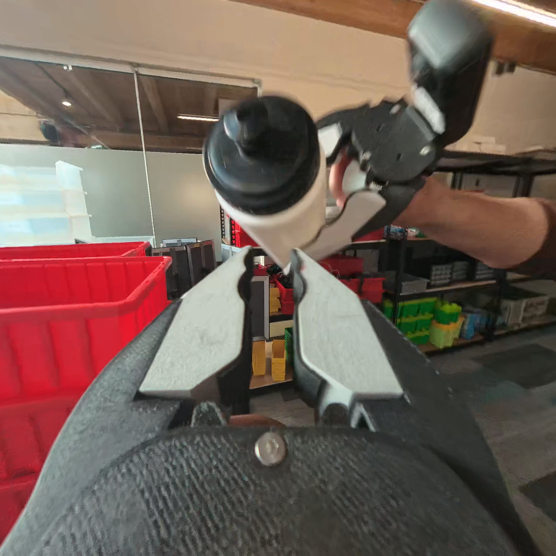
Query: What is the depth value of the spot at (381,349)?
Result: I'd say 0.076 m.
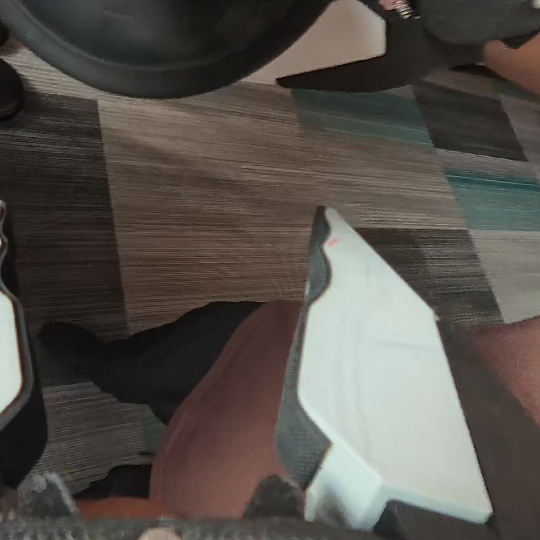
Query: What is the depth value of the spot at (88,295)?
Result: I'd say 1.200 m.
